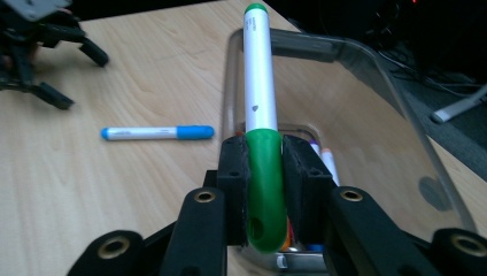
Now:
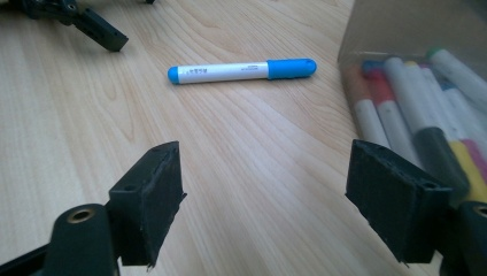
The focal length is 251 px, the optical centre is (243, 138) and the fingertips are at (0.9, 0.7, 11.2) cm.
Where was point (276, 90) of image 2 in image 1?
[182, 148]
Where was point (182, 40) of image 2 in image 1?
[120, 102]
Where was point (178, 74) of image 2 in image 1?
[108, 134]
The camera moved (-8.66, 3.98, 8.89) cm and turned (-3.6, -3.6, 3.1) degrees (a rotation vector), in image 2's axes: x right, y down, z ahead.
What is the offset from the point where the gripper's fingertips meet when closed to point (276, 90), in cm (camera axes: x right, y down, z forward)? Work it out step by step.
In image 1: (182, 148)
Lens distortion: small
Corrected for the turn = (182, 148) rotated by (3.6, 3.6, -3.1) degrees = (199, 135)
Shift in x = 199 − 276 = -77 px
Pixels from centre = 199 − 243 = -44 px
Depth = (focal length × move right − pixels from centre × move ahead) ÷ shift = (251 × (-8.66) − (-44) × 8.89) ÷ (-77) = (-2173.66 − (-391.16)) ÷ (-77) = -1782.5 ÷ (-77) = 23.1 cm
Right of the camera = (x − centre x) × depth ÷ focal length = (276 − 243) × 23.1 ÷ 251 = 3.0 cm
Down from the camera = (y − centre y) × depth ÷ focal length = (90 − 138) × 23.1 ÷ 251 = -4.4 cm
Offset = (right, down, depth) − fingertips = (3.0, -4.4, 23.1) − (0.9, 0.7, 11.2) = (2.1, -5.1, 11.9) cm
If I closed now, would that point be between the fingertips? no
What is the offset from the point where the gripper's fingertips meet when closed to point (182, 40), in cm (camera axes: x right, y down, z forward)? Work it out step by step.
In image 1: (120, 102)
Lens distortion: small
Corrected for the turn = (120, 102) rotated by (3.6, 3.6, -3.1) degrees = (136, 93)
Shift in y = 93 − 40 = 53 px
Pixels from centre = 93 − 138 = -45 px
Depth = (focal length × move down − pixels from centre × move ahead) ÷ shift = (251 × 3.98 − (-45) × 8.89) ÷ 53 = (998.98 − (-400.05)) ÷ 53 = 1399.03 ÷ 53 = 26.4 cm
Right of the camera = (x − centre x) × depth ÷ focal length = (182 − 243) × 26.4 ÷ 251 = -6.4 cm
Down from the camera = (y − centre y) × depth ÷ focal length = (40 − 138) × 26.4 ÷ 251 = -10.3 cm
Offset = (right, down, depth) − fingertips = (-6.4, -10.3, 26.4) − (0.9, 0.7, 11.2) = (-7.3, -11.0, 15.2) cm
If I closed now, would that point be between the fingertips? no
